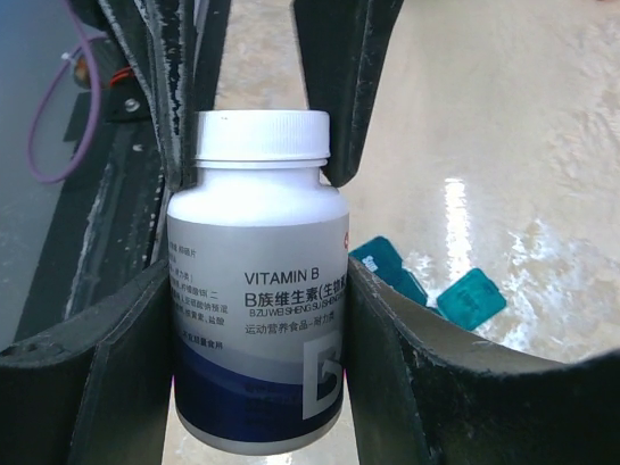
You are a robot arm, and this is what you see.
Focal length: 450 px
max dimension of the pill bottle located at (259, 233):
8.4 centimeters.
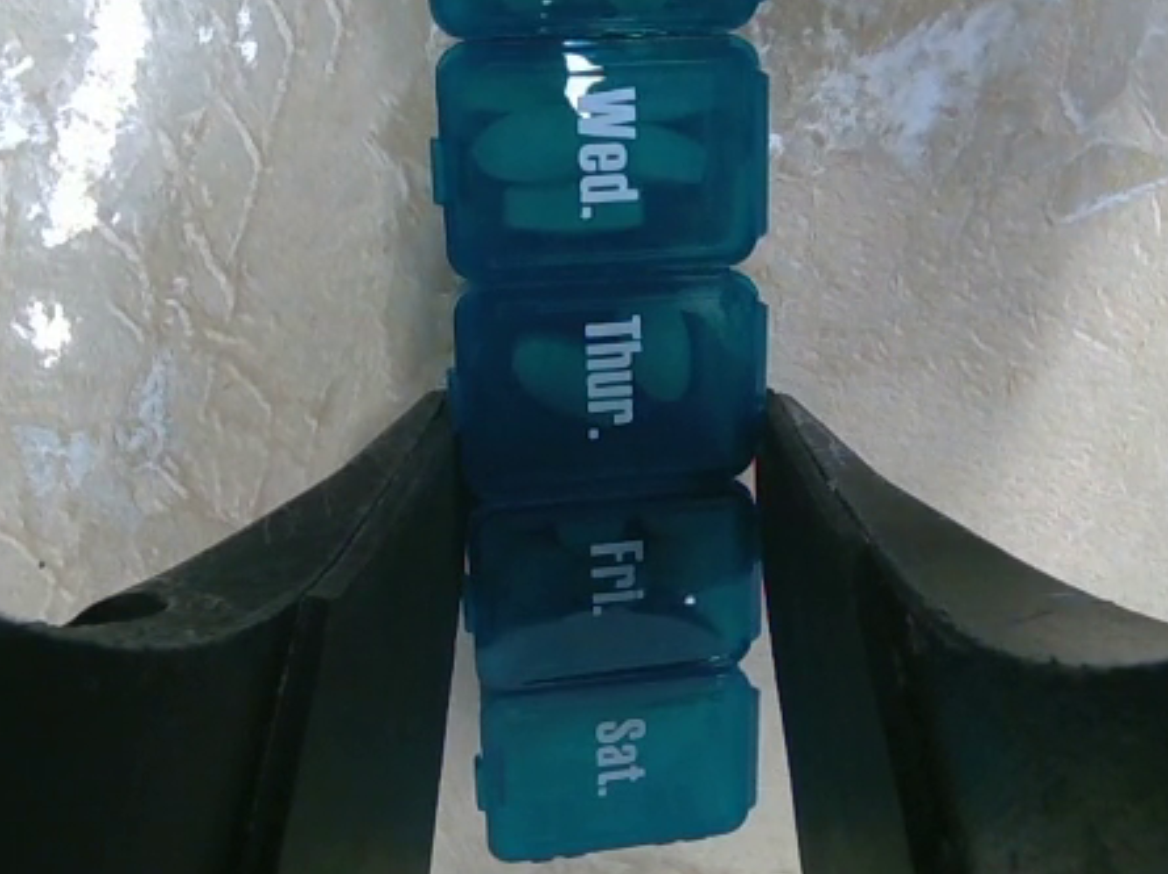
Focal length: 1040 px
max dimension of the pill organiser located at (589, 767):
4.0 centimeters.
